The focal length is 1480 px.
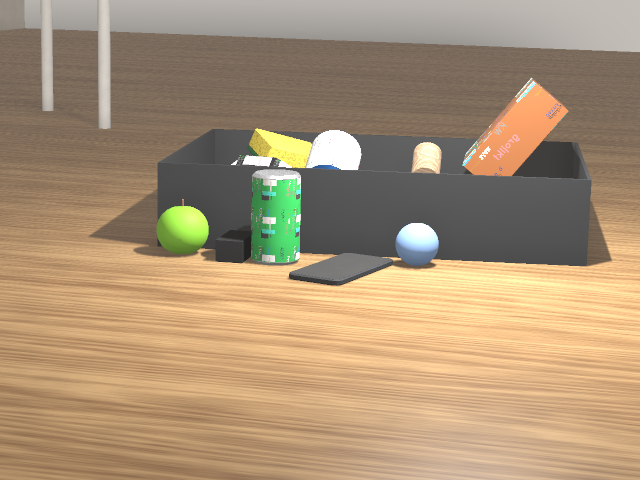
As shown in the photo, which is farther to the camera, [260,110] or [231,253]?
[260,110]

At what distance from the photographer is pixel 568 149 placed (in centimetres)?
239.0

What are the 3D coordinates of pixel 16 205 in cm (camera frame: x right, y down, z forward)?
(-49.1, -5.6, 239.1)

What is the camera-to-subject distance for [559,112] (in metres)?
2.131

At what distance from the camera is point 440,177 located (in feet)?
6.646

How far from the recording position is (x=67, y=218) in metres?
2.289

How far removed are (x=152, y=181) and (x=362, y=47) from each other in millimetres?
3732

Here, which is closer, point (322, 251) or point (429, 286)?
point (429, 286)

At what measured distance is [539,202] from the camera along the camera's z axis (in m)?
2.016

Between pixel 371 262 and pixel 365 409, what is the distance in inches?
24.25

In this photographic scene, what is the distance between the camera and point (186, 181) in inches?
81.52

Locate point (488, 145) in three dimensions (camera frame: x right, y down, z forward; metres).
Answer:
(0.245, -0.137, 2.150)

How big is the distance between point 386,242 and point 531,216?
0.203 meters

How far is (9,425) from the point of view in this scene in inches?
51.61

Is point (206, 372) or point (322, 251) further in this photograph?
point (322, 251)

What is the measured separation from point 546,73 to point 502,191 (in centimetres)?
324.5

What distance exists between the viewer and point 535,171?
7.884 ft
